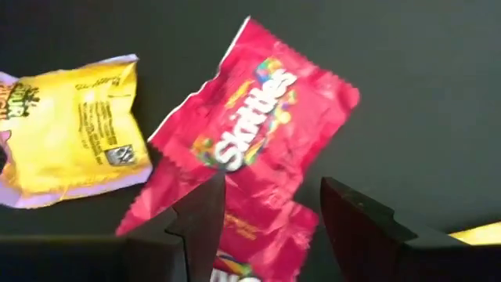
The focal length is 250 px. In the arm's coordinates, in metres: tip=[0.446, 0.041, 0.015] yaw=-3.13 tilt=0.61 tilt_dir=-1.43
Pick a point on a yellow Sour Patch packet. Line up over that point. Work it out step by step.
Yellow Sour Patch packet: at (72, 142)
Going straight down, the gripper lands at: (277, 186)
Gap right in the image ≈ -0.097 m
Gap up in the image ≈ 0.021 m
Image right, in the arm's axes = (cos(yaw), sin(yaw)) = (cos(-3.13), sin(-3.13)) = (-1.000, -0.012)
Image up, in the arm's axes = (-sin(yaw), cos(yaw)) = (0.012, -1.000)
Move = gap right * image right + gap up * image up = -0.097 * (-1.000, -0.012) + 0.021 * (0.012, -1.000) = (0.097, -0.020) m
Target = tip + move = (0.446, 0.041) + (0.097, -0.020) = (0.543, 0.021) m
Distance to move = sqrt(0.097^2 + (-0.020)^2) = 0.099 m
Lined up to begin with (within 0.02 m)? 0.099 >= 0.02, so no
